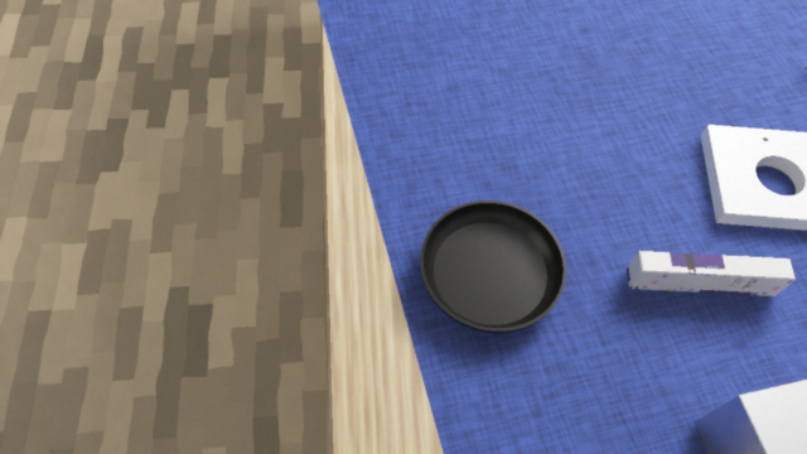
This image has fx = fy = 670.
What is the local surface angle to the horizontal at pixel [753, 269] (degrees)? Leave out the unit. 1
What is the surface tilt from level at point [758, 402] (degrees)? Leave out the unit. 0
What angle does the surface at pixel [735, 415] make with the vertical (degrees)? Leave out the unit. 0
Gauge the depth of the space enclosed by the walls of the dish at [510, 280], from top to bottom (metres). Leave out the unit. 0.012
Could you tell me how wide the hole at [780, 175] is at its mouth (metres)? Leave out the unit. 0.032
